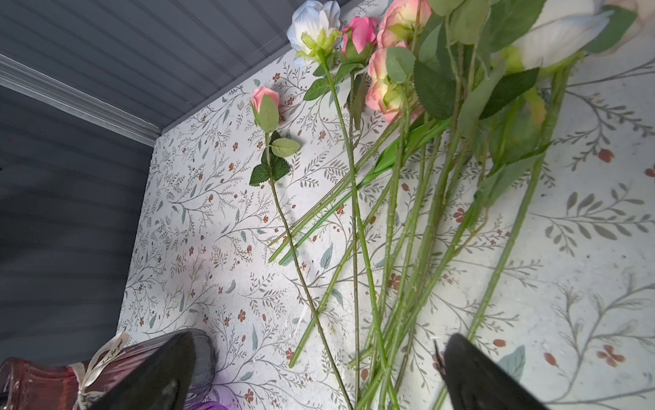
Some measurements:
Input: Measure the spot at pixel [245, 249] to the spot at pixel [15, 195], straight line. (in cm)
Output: Straight line: 57.4 centimeters.
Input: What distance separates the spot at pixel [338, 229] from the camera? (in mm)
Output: I'd estimate 327 millimeters.
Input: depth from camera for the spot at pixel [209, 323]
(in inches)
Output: Roughly 16.7 inches.
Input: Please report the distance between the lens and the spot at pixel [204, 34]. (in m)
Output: 0.493 meters, roughly.
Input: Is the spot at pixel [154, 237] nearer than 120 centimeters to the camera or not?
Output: Yes
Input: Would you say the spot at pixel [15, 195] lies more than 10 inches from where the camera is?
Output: Yes
